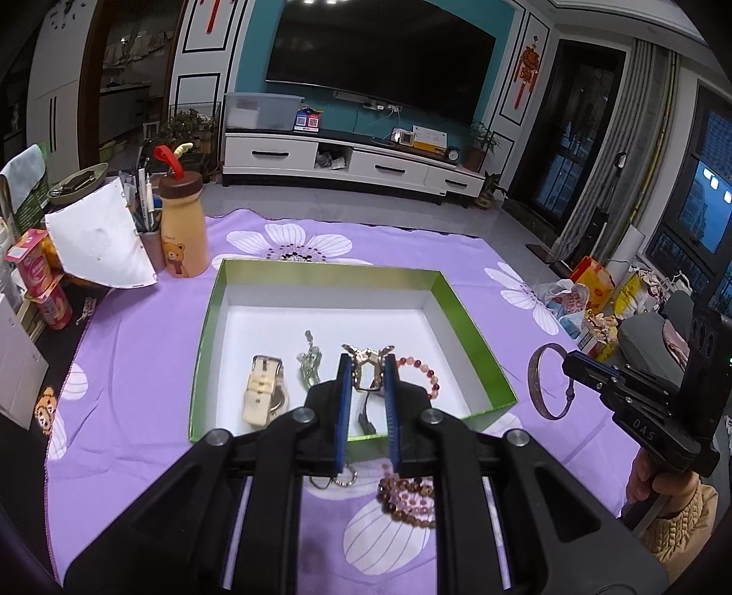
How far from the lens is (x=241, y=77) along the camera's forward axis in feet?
4.492

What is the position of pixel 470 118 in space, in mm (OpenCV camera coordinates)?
(896, -1473, 1963)

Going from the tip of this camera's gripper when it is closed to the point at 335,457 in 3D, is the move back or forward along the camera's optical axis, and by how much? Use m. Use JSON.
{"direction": "back", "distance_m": 0.069}

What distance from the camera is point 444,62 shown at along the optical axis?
1583 mm

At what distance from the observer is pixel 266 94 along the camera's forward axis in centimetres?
130.3

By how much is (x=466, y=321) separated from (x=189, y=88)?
2.160 metres

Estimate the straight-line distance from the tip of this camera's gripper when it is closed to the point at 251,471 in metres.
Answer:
0.079

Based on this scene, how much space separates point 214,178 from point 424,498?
203.1 centimetres

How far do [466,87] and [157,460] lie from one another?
262.5cm

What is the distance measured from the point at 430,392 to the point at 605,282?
1487 millimetres

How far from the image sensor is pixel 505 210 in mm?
2755

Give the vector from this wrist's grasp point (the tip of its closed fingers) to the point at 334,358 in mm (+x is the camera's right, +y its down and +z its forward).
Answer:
(-35, 42, 179)

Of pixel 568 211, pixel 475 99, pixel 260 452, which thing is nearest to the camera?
pixel 260 452

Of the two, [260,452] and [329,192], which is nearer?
[260,452]

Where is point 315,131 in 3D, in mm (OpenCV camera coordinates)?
(-333, -1056, 1641)

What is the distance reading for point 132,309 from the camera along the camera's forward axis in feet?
0.888

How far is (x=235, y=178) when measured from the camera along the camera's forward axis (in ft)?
5.301

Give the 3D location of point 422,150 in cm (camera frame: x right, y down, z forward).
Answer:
(44.8, -110.5, 200.7)

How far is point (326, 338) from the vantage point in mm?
328

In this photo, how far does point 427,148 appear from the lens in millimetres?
2081

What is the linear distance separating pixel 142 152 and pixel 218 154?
1557mm

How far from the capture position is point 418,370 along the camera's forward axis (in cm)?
32.1

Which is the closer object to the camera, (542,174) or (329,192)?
(329,192)

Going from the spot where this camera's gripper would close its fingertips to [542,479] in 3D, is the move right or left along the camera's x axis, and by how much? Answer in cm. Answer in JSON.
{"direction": "right", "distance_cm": 4.2}

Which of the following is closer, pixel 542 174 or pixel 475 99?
pixel 475 99

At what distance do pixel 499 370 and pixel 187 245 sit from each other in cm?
40.2

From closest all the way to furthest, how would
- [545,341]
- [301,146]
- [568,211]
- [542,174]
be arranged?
[545,341] → [301,146] → [568,211] → [542,174]
